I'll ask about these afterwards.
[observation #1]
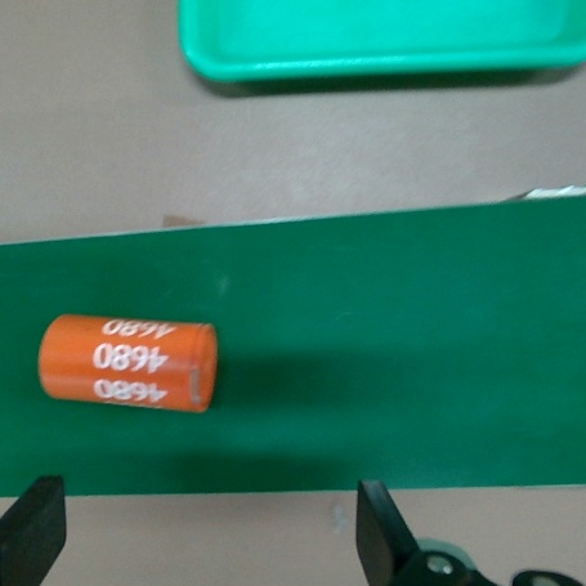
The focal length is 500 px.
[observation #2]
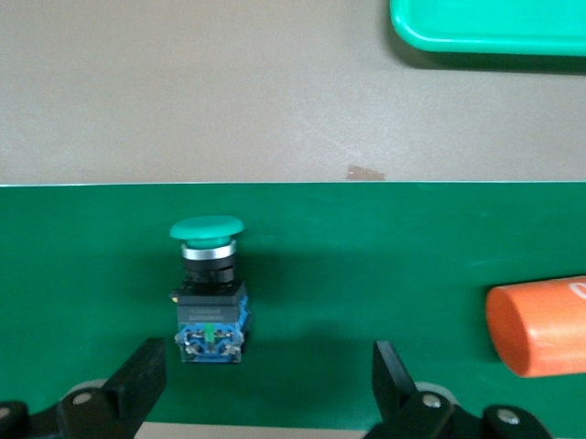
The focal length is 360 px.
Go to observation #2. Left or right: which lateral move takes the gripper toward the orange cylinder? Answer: right
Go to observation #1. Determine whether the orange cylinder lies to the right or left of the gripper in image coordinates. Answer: left
